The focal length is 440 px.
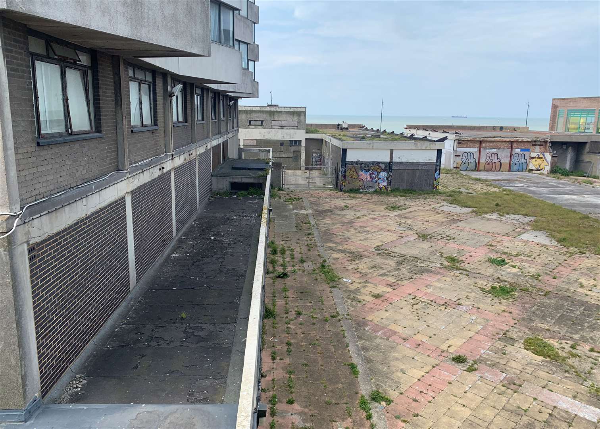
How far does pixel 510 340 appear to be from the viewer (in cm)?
1055

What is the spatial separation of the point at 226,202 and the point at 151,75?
9.14m

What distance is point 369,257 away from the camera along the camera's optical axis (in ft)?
54.5

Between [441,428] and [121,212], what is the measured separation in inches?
295

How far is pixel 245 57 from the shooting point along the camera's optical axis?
1027 inches

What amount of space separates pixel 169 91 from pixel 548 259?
48.8 feet

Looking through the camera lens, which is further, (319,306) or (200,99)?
(200,99)

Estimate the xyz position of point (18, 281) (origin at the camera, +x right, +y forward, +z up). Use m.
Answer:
(-3.50, 5.52, -0.84)

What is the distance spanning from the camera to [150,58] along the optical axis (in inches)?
419

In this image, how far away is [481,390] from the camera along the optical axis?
8492 millimetres

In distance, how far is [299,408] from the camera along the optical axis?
769cm

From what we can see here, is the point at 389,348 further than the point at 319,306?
No

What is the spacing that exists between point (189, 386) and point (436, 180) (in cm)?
2765

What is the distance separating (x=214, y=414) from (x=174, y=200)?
375 inches

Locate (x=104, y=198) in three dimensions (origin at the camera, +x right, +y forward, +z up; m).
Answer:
(-3.74, 8.52, 0.30)

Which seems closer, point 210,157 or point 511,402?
point 511,402

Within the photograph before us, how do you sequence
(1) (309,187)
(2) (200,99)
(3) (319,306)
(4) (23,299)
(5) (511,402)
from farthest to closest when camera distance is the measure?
(1) (309,187)
(2) (200,99)
(3) (319,306)
(5) (511,402)
(4) (23,299)

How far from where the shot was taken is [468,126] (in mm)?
66688

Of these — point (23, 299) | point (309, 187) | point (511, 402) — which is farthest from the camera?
point (309, 187)

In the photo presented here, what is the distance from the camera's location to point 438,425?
7.47m

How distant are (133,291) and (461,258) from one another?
11.9 meters

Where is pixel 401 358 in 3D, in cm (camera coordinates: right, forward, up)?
(219, 957, -309)

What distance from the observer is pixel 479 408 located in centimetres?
796
